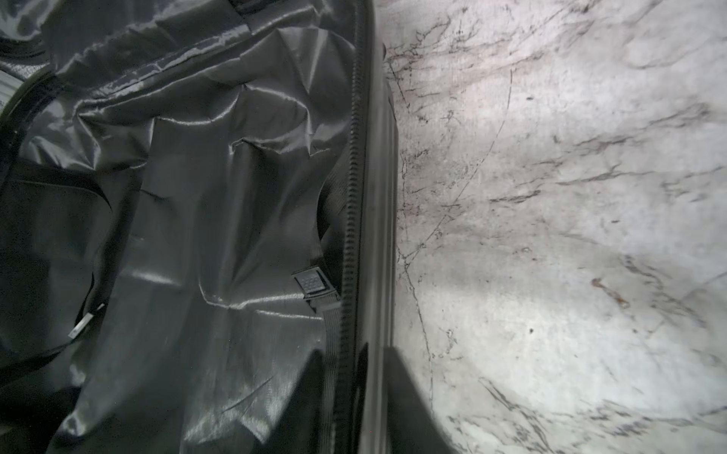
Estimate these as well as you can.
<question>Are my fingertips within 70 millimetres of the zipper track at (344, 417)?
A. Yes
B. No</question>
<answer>A</answer>
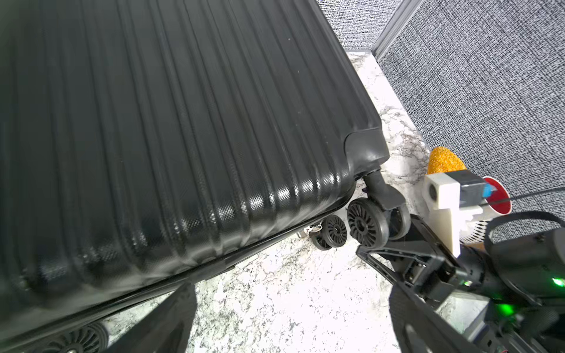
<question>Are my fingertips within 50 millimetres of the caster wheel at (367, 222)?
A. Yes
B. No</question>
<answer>B</answer>
